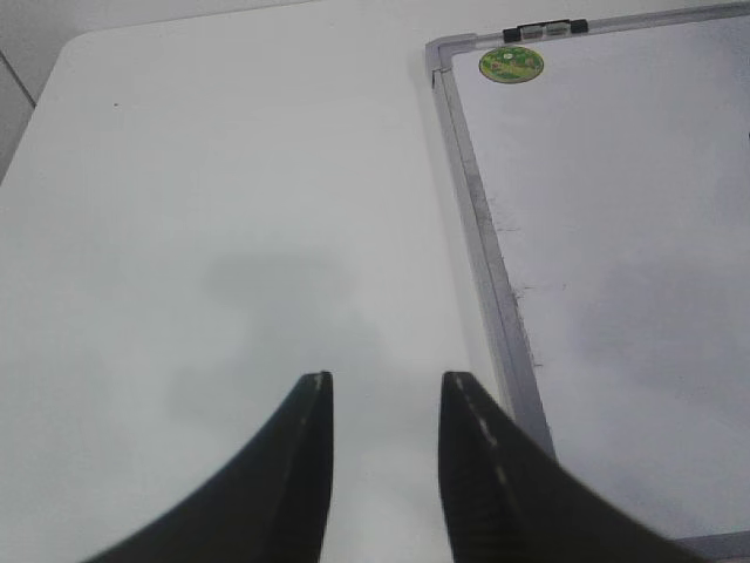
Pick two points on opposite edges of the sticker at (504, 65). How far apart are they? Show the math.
Actual span ≈ 5.8 cm
Endpoints: (479, 65), (543, 65)
Span in the image = 543 - 479 = 64 px
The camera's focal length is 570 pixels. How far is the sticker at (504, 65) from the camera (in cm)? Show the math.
Depth = focal length × actual span / span in the image = 570 × 5.8 / 64 = 51.7 cm
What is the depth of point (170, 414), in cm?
34.5
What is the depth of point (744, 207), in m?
0.417
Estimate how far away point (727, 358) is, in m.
0.347
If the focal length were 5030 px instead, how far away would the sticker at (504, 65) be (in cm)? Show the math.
Depth = focal length × actual span / span in the image = 5030 × 5.8 / 64 = 455.8 cm
